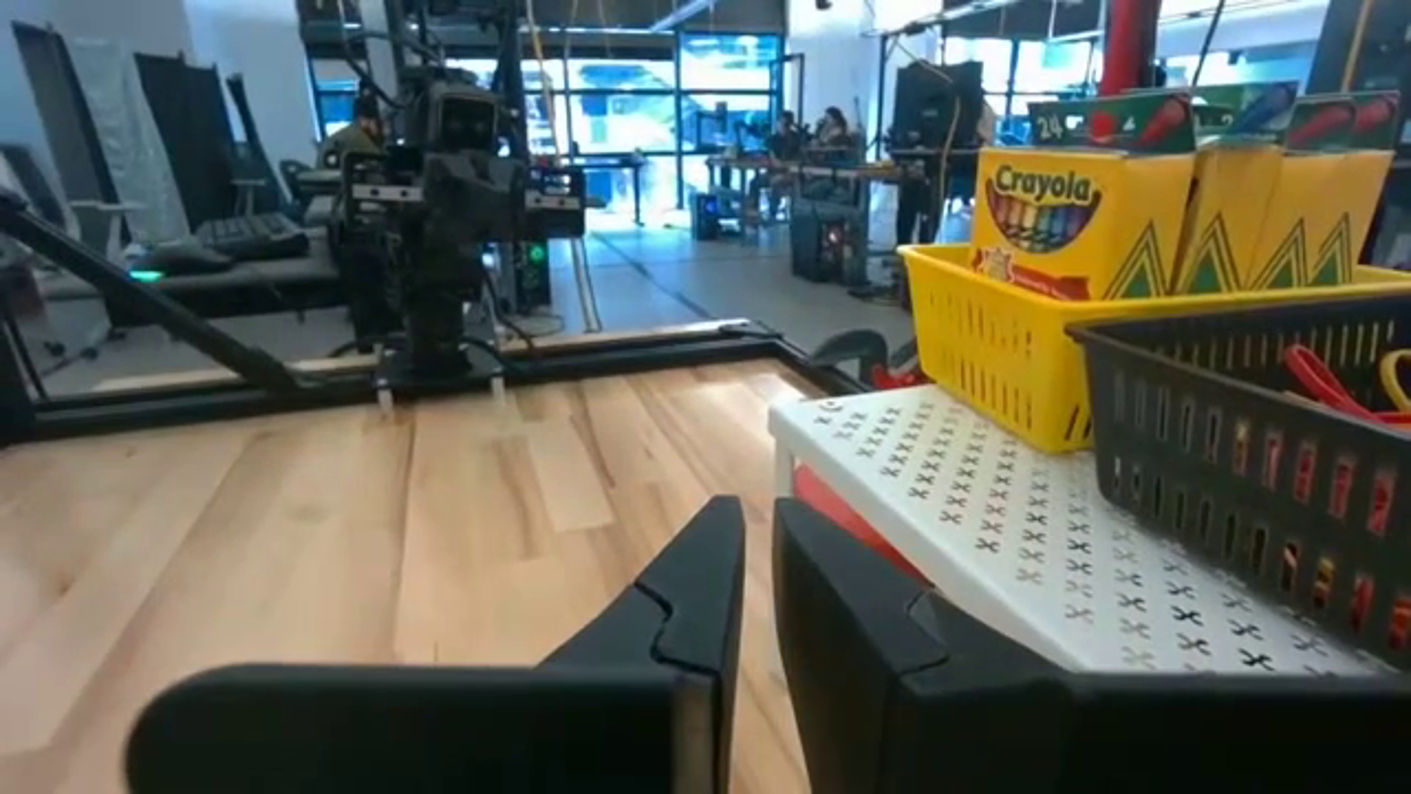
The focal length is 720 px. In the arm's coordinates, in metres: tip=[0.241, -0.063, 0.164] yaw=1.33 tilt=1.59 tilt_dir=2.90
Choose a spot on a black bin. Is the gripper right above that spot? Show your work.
Black bin: pixel (1257, 477)
Where the gripper would land: below the picture
Gap right in the picture ≈ 0.116 m
Gap up in the picture ≈ 0.048 m
Picture right, in the arm's axes = (cos(yaw), sin(yaw)) = (cos(1.33), sin(1.33)) = (0.238, 0.971)
Picture up, in the arm's axes = (-sin(yaw), cos(yaw)) = (-0.971, 0.238)
Move = gap right × picture right + gap up × picture up = 0.116 × (0.238, 0.971) + 0.048 × (-0.971, 0.238) = (-0.019, 0.124) m
New position = tip + move = (0.241, -0.063) + (-0.019, 0.124) = (0.222, 0.061) m
Distance to move = √((-0.019)² + 0.124²) = 0.125 m
Lined up (within 0.02 m)? 0.125 ≥ 0.02, so no
